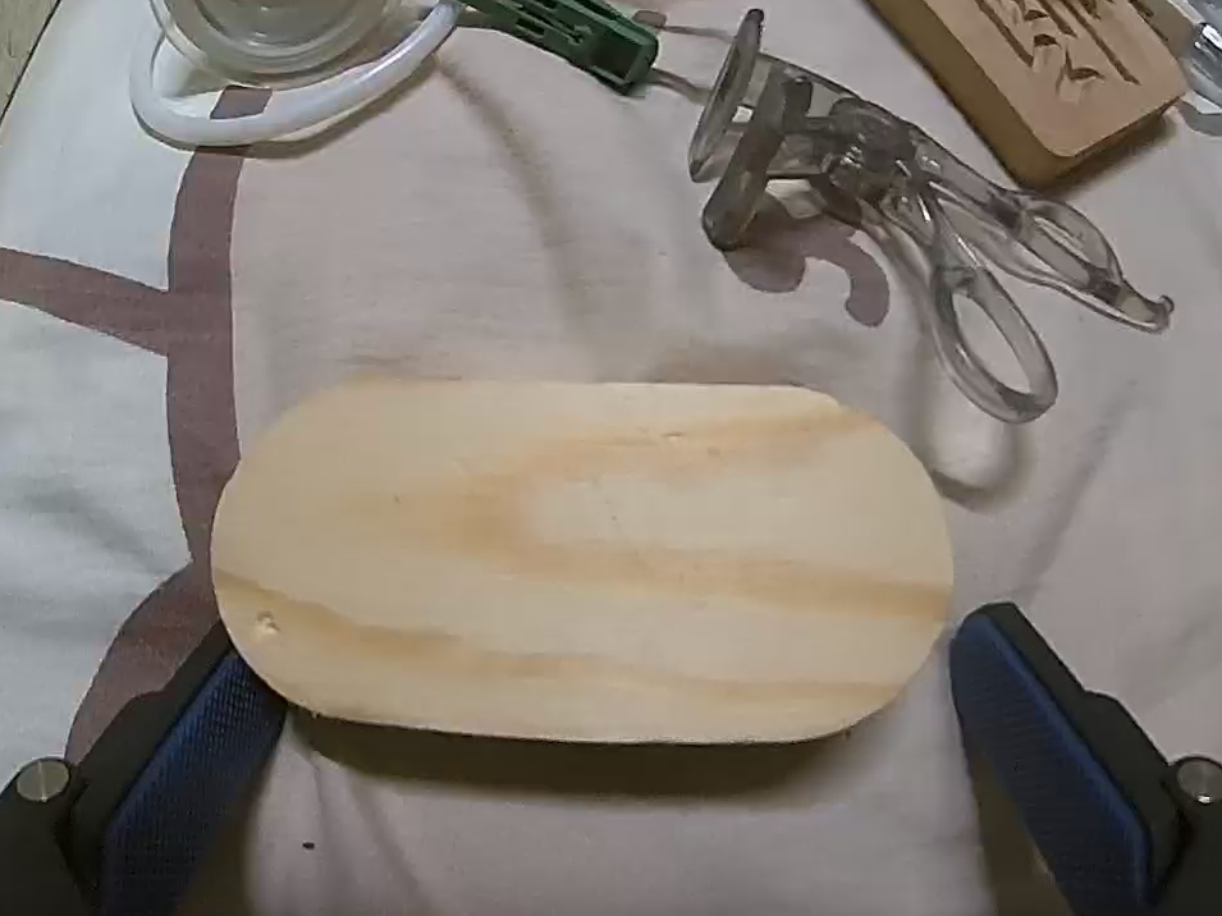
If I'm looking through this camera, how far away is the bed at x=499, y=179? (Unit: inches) Its depth is about 5.1in.
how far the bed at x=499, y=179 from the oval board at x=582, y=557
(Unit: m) That's roughly 0.073m.
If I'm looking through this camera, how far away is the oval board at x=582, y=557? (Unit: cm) It's about 8.4cm away.
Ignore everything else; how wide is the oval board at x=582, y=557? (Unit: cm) Probably around 4.1cm.
